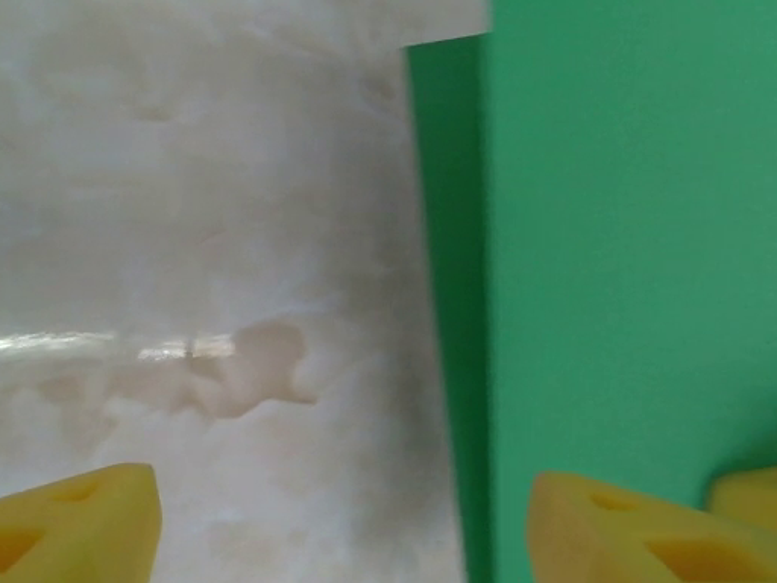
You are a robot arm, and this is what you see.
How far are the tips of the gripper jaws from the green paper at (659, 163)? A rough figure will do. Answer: approximately 89 mm
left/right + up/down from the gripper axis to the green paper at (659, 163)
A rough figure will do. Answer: right by 63 mm, then up by 40 mm
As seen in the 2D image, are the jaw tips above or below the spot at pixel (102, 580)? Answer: above
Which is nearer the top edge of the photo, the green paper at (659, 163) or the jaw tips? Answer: the green paper at (659, 163)
